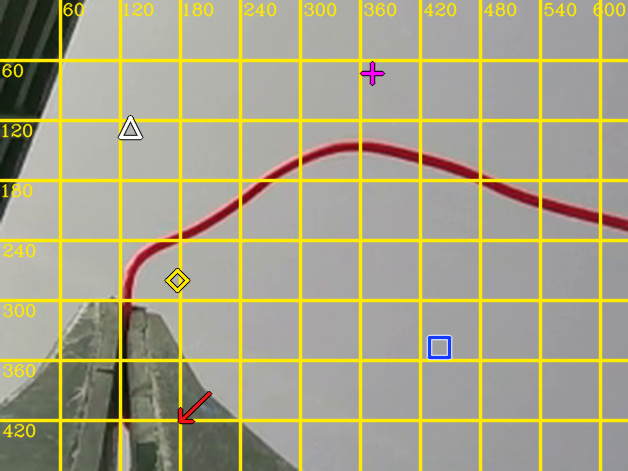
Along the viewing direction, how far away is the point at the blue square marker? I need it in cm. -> 69.1 centimeters.
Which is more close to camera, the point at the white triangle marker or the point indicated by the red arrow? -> The point indicated by the red arrow.
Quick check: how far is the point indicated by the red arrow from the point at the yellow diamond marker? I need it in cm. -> 64.4 centimeters.
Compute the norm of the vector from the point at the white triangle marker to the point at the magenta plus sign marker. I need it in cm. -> 19.7 centimeters.
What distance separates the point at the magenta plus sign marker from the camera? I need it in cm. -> 67.9 centimeters.
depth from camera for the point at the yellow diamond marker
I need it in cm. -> 72.8 centimeters.
